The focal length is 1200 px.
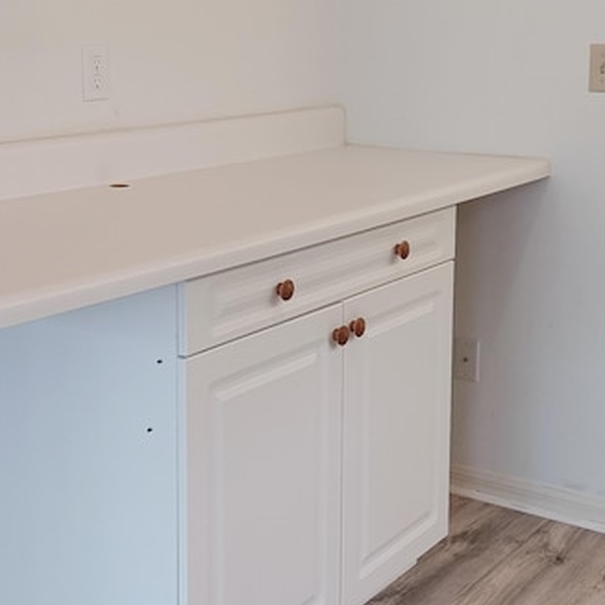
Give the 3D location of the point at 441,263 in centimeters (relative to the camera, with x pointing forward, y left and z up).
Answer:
(246, -28, 8)

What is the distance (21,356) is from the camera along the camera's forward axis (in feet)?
6.37

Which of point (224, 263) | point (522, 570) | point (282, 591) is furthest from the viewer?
point (522, 570)

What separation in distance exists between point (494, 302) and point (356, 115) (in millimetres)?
595

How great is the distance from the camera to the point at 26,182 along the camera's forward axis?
7.06 ft

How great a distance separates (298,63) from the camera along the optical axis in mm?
2897

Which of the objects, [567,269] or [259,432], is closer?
[259,432]

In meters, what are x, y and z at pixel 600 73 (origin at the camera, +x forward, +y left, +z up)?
(2.64, -0.67, 0.51)

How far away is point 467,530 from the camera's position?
285cm

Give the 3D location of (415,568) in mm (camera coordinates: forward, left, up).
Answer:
(2657, -246, -576)

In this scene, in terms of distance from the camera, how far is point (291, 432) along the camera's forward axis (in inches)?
81.6

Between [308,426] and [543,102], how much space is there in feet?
3.51

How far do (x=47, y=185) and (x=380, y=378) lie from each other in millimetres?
716

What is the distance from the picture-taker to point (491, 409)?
117 inches

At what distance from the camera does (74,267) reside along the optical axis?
5.23 feet

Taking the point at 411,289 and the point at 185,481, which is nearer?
the point at 185,481

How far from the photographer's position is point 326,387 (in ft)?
7.05

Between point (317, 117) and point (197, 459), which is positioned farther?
point (317, 117)

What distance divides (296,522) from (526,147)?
113 centimetres

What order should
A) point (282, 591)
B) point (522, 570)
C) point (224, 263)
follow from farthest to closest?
point (522, 570) > point (282, 591) > point (224, 263)

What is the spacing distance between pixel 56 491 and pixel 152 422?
0.25 metres

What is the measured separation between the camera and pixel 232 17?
2.65 m

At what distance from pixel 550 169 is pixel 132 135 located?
0.99 metres
